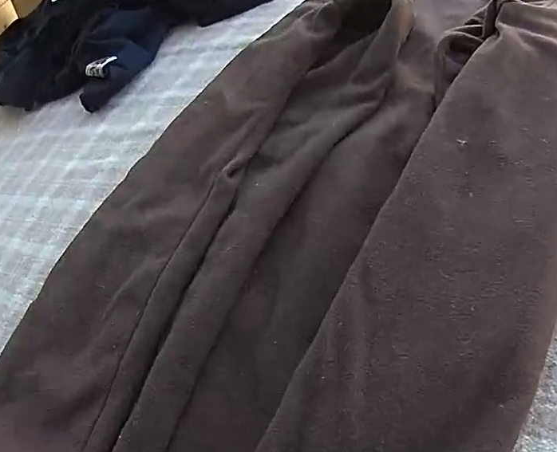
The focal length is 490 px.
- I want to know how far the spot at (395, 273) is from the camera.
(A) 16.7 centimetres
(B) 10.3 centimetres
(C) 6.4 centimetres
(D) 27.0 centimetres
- (A) 16.7 centimetres
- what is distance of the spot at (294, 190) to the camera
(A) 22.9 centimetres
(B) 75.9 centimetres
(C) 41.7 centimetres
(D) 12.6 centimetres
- (A) 22.9 centimetres
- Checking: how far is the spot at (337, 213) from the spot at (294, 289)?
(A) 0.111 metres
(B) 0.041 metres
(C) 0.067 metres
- (B) 0.041 metres
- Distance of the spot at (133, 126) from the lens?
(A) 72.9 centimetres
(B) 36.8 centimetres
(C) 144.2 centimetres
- (B) 36.8 centimetres
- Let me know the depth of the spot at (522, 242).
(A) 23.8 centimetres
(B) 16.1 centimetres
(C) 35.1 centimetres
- (B) 16.1 centimetres
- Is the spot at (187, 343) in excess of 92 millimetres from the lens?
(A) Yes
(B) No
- (A) Yes
